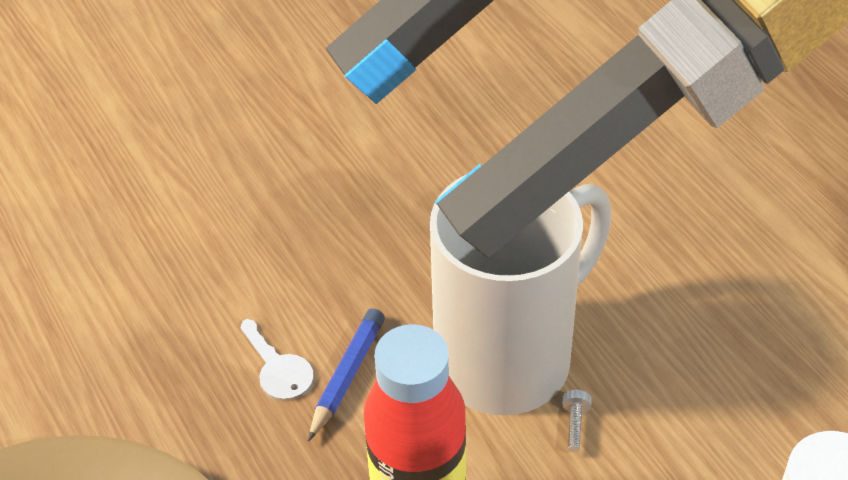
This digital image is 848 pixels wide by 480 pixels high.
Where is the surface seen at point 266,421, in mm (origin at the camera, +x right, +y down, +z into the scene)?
(-80, 92, 709)

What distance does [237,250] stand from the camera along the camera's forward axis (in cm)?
78.4

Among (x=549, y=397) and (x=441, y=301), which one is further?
(x=549, y=397)

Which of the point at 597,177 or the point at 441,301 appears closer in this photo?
the point at 441,301

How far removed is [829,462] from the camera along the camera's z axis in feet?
1.376

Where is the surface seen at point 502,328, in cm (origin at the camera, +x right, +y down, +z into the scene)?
(3.7, 4.1, 65.3)

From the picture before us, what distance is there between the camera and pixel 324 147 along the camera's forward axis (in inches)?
32.89

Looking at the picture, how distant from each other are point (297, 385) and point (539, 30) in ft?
1.014

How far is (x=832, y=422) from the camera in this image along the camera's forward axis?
70.1 centimetres

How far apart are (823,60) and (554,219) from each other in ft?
0.946

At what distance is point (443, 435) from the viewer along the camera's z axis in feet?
1.915

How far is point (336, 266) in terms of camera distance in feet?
2.542

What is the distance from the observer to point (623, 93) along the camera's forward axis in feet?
1.121

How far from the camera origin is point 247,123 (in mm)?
850

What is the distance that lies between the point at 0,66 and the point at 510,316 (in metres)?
0.420

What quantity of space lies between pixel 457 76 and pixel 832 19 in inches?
21.18

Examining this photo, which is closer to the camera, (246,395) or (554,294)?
(554,294)

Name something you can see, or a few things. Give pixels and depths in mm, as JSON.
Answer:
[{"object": "key", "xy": [279, 368], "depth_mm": 727}, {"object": "bolt", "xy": [576, 408], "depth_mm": 698}]
